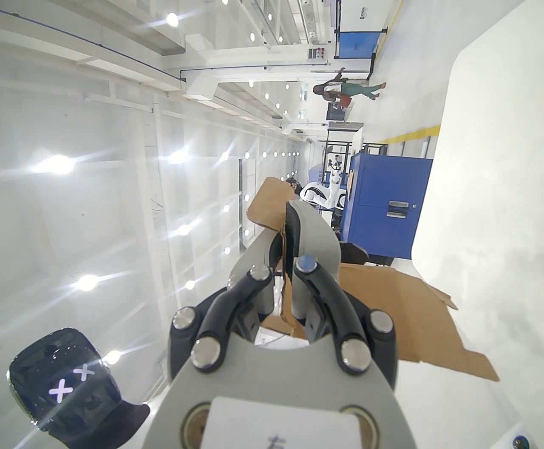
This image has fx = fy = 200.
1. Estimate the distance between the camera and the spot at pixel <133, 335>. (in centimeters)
382 centimetres.
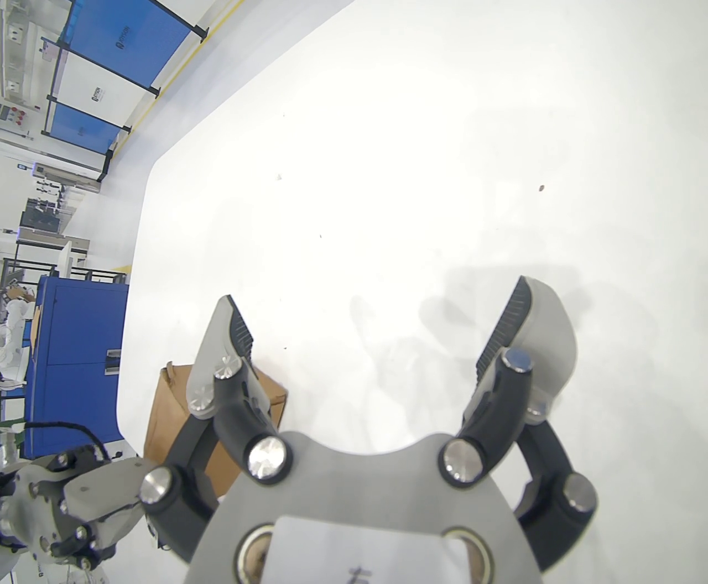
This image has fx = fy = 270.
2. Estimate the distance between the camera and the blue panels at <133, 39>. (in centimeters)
290 centimetres.
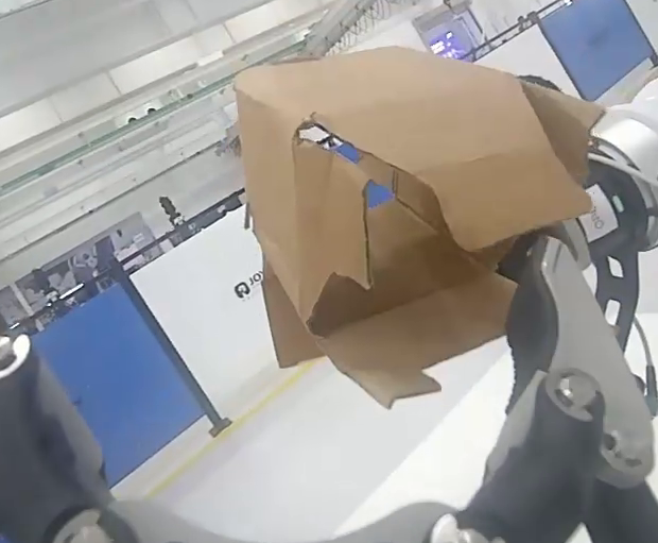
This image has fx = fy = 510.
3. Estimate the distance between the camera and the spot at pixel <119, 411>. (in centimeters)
302 centimetres.
